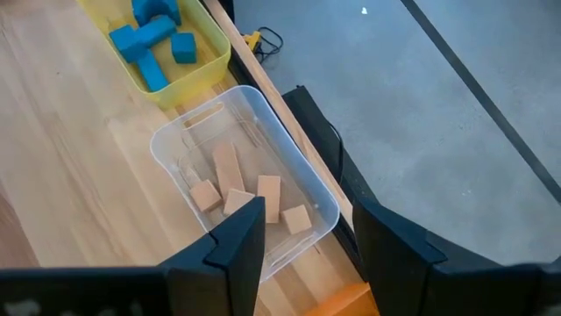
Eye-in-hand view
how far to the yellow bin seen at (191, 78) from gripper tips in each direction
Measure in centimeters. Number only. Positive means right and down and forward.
-13.3, -2.4, 28.2
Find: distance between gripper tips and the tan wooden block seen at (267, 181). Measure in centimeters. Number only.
27.0
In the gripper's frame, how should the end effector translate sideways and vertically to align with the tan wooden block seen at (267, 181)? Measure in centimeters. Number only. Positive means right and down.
-3.5, 10.5
